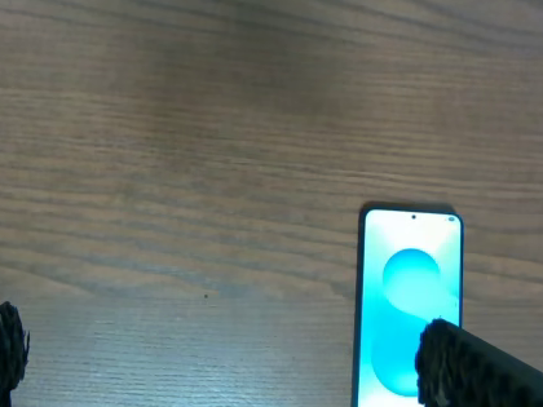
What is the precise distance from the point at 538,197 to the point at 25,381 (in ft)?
1.296

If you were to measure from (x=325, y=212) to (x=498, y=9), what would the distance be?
0.218 meters

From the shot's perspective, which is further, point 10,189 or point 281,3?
point 281,3

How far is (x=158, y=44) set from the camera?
295 millimetres

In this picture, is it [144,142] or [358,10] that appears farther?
[358,10]

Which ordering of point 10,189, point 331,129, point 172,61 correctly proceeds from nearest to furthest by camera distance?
point 10,189
point 172,61
point 331,129

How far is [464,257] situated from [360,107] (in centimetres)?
13.6

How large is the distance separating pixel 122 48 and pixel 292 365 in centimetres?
25.5

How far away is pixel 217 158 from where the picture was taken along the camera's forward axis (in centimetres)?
29.8

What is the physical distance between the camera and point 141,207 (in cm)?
28.4

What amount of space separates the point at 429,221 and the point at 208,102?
181 mm

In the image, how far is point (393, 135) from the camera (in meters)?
0.326

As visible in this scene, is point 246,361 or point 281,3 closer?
point 246,361

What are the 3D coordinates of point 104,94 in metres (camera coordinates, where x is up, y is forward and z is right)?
(0.077, 0.285, -0.119)

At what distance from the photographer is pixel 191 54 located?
0.300 m

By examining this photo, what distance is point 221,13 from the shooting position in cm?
30.6

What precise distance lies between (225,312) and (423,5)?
27.9 centimetres

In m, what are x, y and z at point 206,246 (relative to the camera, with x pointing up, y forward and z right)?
(-0.030, 0.292, -0.046)

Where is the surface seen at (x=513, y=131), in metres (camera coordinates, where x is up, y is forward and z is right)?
(0.056, 0.346, 0.186)

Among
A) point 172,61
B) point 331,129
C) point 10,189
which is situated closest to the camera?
point 10,189

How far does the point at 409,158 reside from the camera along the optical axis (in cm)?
32.7

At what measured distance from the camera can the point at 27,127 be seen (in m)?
0.272

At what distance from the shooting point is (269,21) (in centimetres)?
31.3
